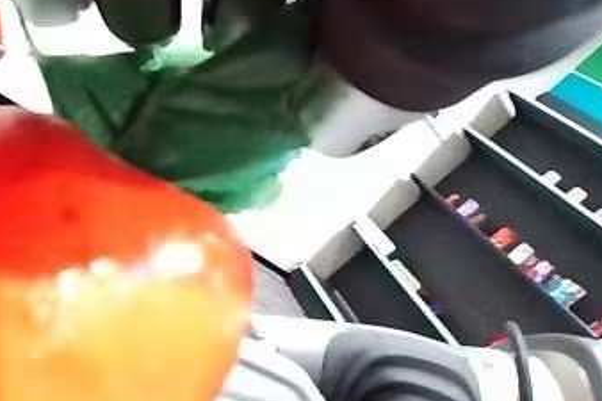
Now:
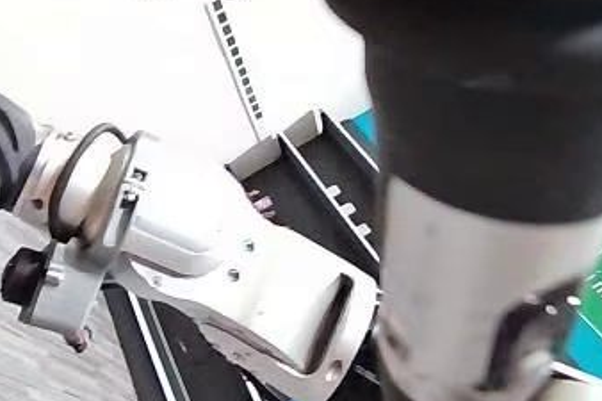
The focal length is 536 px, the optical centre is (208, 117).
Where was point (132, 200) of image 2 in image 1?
moved
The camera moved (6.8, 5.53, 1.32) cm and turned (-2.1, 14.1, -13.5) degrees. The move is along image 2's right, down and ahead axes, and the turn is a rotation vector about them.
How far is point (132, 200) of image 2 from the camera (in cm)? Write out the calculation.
Match in image 1: it moved, so can't triangulate
Depth: about 22.6 cm
